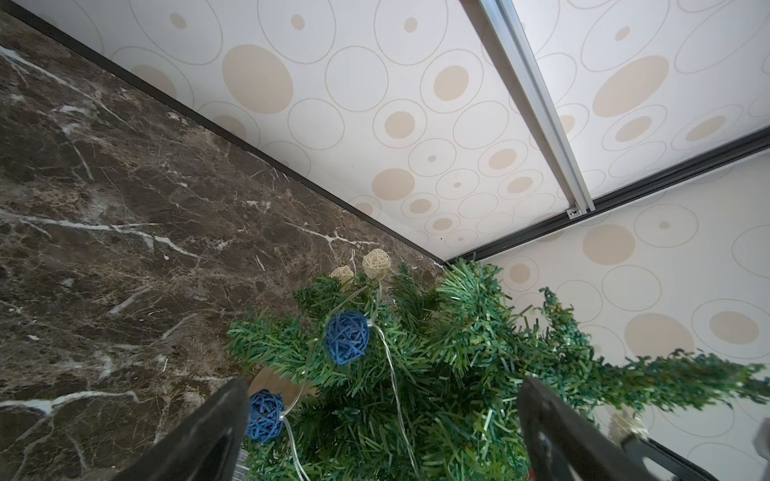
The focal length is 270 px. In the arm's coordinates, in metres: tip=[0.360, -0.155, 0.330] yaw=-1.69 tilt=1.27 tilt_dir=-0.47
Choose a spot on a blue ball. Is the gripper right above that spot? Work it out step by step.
Blue ball: pixel (346, 339)
Where the gripper would land: (146, 432)
Offset right in the image ≈ 0.026 m
Offset up in the image ≈ 0.035 m
Image right, in the arm's axes = (cos(yaw), sin(yaw)) = (cos(-1.69), sin(-1.69)) = (-0.119, -0.993)
Image up, in the arm's axes = (-sin(yaw), cos(yaw)) = (0.993, -0.119)
Move = offset right × image right + offset up × image up = 0.026 × (-0.119, -0.993) + 0.035 × (0.993, -0.119) = (0.032, -0.030) m
Goal = tip + move = (0.360, -0.155) + (0.032, -0.030) = (0.392, -0.185) m
Distance to move = √(0.032² + (-0.030)²) = 0.044 m
Lined up (within 0.02 m)? 0.044 ≥ 0.02, so no
